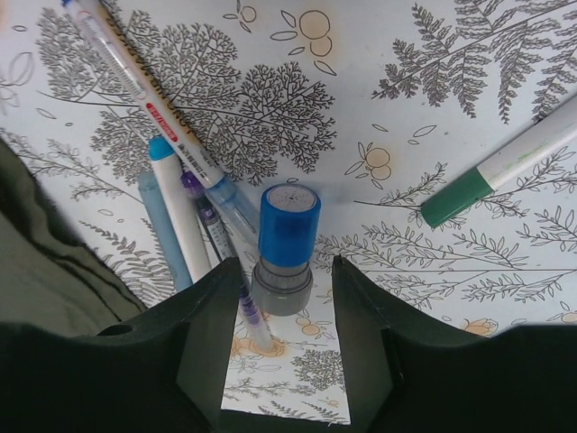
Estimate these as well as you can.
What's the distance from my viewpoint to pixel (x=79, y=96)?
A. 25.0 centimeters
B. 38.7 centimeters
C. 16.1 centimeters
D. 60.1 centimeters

C

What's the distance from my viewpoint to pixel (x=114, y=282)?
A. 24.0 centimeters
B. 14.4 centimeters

A

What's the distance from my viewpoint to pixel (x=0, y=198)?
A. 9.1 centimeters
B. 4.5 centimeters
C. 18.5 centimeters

C

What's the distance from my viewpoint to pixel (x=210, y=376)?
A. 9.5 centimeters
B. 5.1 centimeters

A

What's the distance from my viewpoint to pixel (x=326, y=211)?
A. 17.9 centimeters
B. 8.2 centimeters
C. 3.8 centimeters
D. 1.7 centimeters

A

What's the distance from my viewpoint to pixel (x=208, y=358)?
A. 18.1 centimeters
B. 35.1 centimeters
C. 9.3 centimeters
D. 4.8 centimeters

C

